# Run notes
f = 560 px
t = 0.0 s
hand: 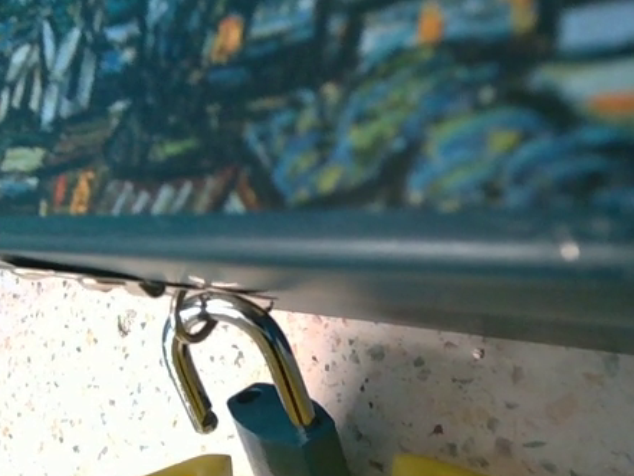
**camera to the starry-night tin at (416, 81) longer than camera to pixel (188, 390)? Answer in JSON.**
{"result": false}

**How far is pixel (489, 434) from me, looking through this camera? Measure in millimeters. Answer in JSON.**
{"result_mm": 93}

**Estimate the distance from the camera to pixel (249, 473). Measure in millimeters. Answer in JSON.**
{"result_mm": 120}

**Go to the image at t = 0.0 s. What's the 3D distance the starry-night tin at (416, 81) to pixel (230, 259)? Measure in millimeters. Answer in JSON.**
{"result_mm": 15}

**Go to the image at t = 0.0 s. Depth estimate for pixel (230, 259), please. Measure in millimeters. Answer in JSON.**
{"result_mm": 34}

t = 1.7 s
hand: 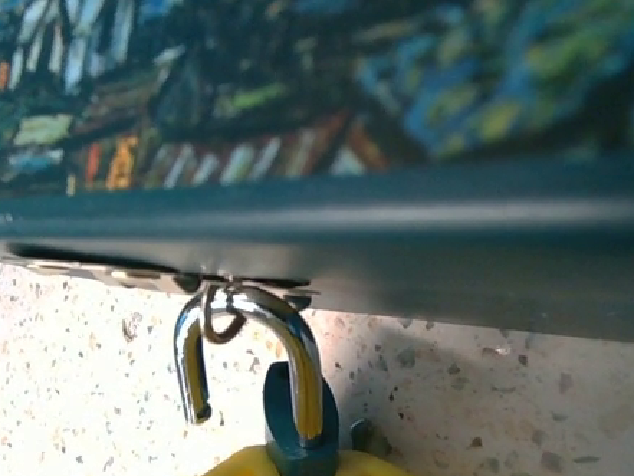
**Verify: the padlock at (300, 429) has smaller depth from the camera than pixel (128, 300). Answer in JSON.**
{"result": true}

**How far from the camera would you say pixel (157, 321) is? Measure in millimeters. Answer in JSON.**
{"result_mm": 146}

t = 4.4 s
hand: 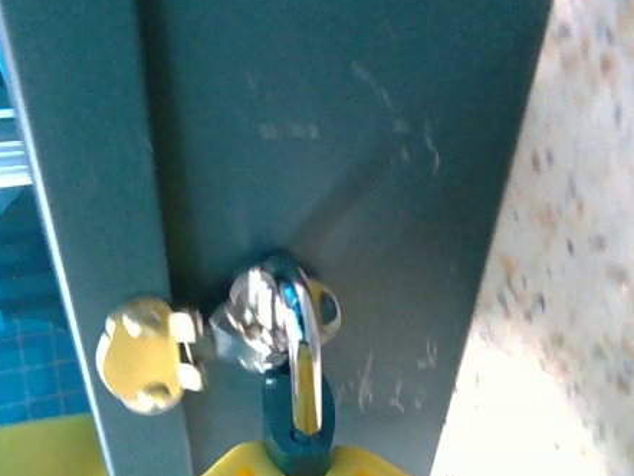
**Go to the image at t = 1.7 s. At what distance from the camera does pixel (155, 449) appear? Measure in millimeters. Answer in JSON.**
{"result_mm": 135}

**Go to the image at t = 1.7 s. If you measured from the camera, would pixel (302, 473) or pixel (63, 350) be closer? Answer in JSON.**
{"result": "pixel (302, 473)"}

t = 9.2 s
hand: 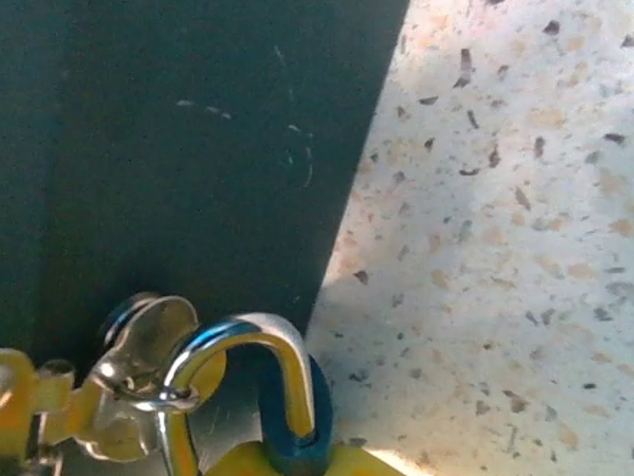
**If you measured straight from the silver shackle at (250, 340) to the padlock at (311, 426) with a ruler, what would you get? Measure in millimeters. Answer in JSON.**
{"result_mm": 20}

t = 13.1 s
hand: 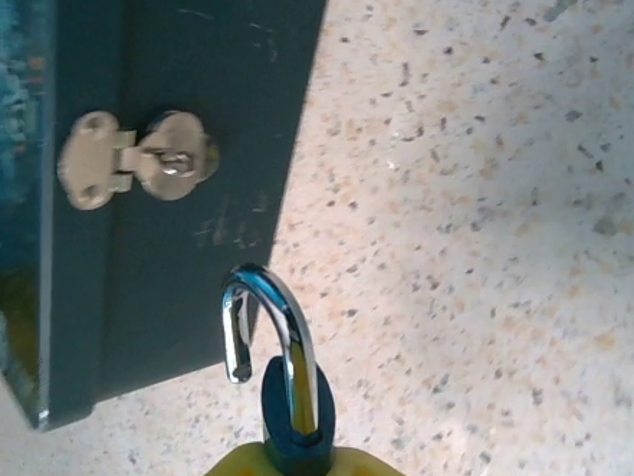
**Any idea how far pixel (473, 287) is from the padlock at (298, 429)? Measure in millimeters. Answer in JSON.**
{"result_mm": 67}

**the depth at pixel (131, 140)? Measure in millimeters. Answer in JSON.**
{"result_mm": 132}

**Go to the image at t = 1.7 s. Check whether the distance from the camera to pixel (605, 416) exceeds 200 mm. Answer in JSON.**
{"result": false}

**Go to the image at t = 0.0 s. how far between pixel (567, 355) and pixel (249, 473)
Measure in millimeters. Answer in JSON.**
{"result_mm": 71}

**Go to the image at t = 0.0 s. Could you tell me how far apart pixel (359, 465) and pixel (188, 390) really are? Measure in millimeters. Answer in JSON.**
{"result_mm": 40}

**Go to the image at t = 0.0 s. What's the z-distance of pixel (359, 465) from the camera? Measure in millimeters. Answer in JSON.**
{"result_mm": 105}

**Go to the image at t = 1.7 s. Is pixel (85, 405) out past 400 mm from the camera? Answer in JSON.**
{"result": false}

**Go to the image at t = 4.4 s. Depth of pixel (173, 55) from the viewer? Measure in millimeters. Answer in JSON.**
{"result_mm": 68}

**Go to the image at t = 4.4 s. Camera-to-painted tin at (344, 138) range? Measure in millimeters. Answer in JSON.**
{"result_mm": 84}

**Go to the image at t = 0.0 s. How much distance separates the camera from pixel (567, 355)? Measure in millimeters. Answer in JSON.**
{"result_mm": 89}

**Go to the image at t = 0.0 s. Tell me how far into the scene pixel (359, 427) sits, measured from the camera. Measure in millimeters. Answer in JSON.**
{"result_mm": 107}

